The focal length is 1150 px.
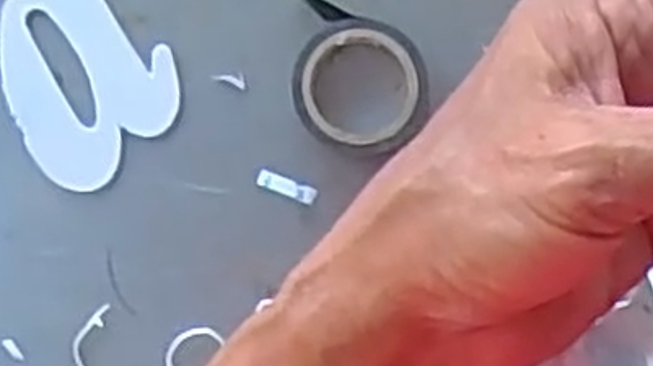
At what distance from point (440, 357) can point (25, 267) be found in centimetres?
28.1

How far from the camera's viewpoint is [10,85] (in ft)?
1.654

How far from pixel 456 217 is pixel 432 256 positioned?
0.011 metres

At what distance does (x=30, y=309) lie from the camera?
19.84 inches

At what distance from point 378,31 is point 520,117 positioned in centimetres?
23.3

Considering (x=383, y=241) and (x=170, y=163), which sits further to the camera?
(x=170, y=163)

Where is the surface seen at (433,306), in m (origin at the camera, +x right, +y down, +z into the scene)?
(0.024, 0.028, 0.257)

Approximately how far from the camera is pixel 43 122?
0.503 meters

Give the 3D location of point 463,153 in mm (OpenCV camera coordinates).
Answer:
(30, -6, 249)

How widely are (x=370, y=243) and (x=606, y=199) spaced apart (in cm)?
5.6

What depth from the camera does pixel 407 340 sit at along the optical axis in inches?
10.50

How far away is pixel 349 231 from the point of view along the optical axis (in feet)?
0.868

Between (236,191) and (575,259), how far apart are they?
27.7 cm

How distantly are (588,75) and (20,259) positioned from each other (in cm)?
31.8

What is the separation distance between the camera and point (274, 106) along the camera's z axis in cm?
50.0

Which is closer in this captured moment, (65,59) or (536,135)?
(536,135)

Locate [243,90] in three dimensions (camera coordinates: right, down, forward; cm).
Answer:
(-3.6, -4.0, 50.1)

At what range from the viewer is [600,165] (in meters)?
0.230

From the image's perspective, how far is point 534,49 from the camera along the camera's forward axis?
25.9 centimetres

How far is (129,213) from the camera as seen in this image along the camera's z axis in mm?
502
